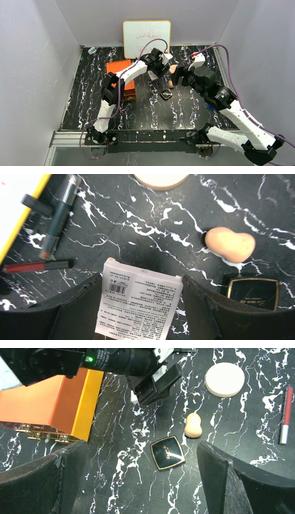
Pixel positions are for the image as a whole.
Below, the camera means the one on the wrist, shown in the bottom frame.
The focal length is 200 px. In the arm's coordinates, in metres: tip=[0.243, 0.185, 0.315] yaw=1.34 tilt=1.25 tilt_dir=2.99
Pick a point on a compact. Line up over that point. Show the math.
Compact: at (167, 453)
Spot straight below the gripper: (178, 477)
Gap right in the image ~ -0.019 m
Gap up in the image ~ 0.051 m
Image right, in the arm's axes = (cos(yaw), sin(yaw)) = (cos(1.34), sin(1.34)) = (0.229, 0.973)
Image up, in the arm's axes = (-sin(yaw), cos(yaw)) = (-0.973, 0.229)
Move = gap right * image right + gap up * image up = -0.019 * (0.229, 0.973) + 0.051 * (-0.973, 0.229) = (-0.054, -0.007) m
Target = tip + move = (0.243, 0.185) + (-0.054, -0.007) = (0.189, 0.178) m
Length of the move = sqrt((-0.054)**2 + (-0.007)**2) = 0.054 m
Lined up already (within 0.02 m)? 0.054 >= 0.02, so no
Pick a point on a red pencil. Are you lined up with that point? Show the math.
Red pencil: at (285, 415)
Spot straight below the gripper: (178, 477)
Gap right in the image ~ 0.234 m
Gap up in the image ~ 0.120 m
Image right, in the arm's axes = (cos(yaw), sin(yaw)) = (cos(1.34), sin(1.34)) = (0.229, 0.973)
Image up, in the arm's axes = (-sin(yaw), cos(yaw)) = (-0.973, 0.229)
Move = gap right * image right + gap up * image up = 0.234 * (0.229, 0.973) + 0.120 * (-0.973, 0.229) = (-0.063, 0.255) m
Target = tip + move = (0.243, 0.185) + (-0.063, 0.255) = (0.180, 0.440) m
Length of the move = sqrt((-0.063)**2 + 0.255**2) = 0.263 m
Lined up (within 0.02 m)? 0.263 >= 0.02, so no
